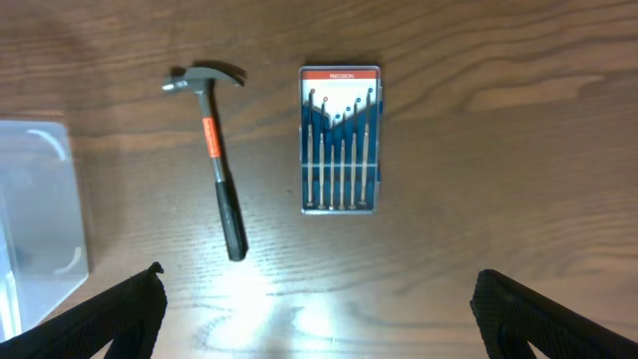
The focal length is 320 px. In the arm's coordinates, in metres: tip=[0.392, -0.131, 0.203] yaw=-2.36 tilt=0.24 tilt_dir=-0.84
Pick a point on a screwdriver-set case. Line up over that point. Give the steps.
Screwdriver-set case: at (340, 89)
Going straight down, the gripper lands at: (314, 174)
Offset right in the picture ≈ 0.023 m
Offset up in the picture ≈ 0.076 m
Picture right, in the arm's axes = (cos(yaw), sin(yaw)) = (cos(-2.36), sin(-2.36)) = (-0.710, -0.704)
Picture up, in the arm's axes = (-sin(yaw), cos(yaw)) = (0.704, -0.710)
Move = offset right × picture right + offset up × picture up = 0.023 × (-0.710, -0.704) + 0.076 × (0.704, -0.710) = (0.037, -0.070) m
Target = tip + move = (0.392, -0.131) + (0.037, -0.070) = (0.429, -0.201) m
Length of the move = √(0.037² + (-0.070)²) = 0.079 m
Lined up before the move (within 0.02 m)? 0.079 ≥ 0.02, so no
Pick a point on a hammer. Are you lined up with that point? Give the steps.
Hammer: at (195, 81)
Going straight down, the gripper lands at: (314, 174)
Offset right in the picture ≈ -0.101 m
Offset up in the picture ≈ 0.082 m
Picture right, in the arm's axes = (cos(yaw), sin(yaw)) = (cos(-2.36), sin(-2.36)) = (-0.710, -0.704)
Picture up, in the arm's axes = (-sin(yaw), cos(yaw)) = (0.704, -0.710)
Move = offset right × picture right + offset up × picture up = -0.101 × (-0.710, -0.704) + 0.082 × (0.704, -0.710) = (0.129, 0.013) m
Target = tip + move = (0.392, -0.131) + (0.129, 0.013) = (0.521, -0.118) m
Length of the move = √(0.129² + 0.013²) = 0.130 m
Lined up (within 0.02 m)? 0.130 ≥ 0.02, so no
